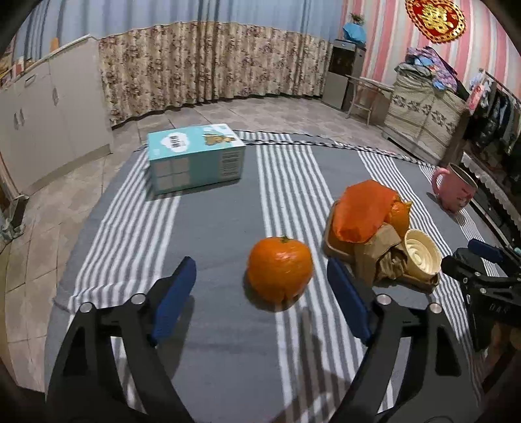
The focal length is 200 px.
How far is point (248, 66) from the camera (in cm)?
189.5
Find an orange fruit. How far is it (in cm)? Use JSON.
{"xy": [279, 268], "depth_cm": 11.9}
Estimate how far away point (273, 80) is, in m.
2.192
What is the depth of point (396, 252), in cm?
14.2
